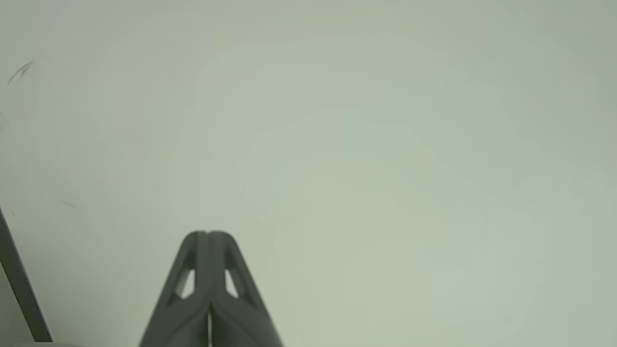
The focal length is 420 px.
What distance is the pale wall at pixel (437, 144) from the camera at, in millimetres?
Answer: 480 mm.
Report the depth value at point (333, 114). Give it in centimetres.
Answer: 46.2 cm.
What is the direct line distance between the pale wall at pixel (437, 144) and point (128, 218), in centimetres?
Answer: 37.5 cm.
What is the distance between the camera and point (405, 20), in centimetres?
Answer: 43.6 cm.
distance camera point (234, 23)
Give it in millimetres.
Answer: 425 mm.
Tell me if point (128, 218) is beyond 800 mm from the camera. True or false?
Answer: False.
